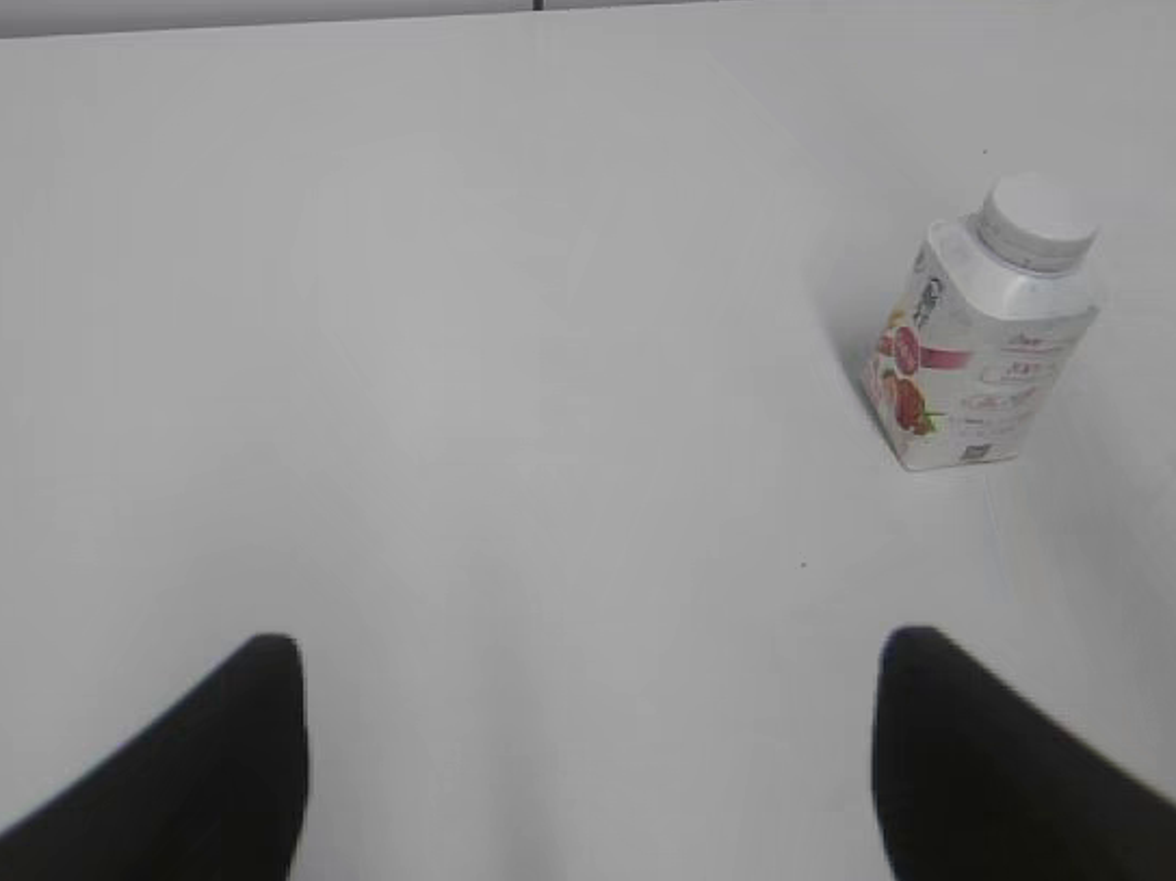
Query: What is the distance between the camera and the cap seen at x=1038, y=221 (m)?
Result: 0.264
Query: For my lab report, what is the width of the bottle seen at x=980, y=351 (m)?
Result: 0.045
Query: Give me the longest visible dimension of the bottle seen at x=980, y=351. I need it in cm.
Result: 8.7
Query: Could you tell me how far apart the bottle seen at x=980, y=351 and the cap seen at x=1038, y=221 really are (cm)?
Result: 3.5
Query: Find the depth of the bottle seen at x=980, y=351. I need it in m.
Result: 0.275
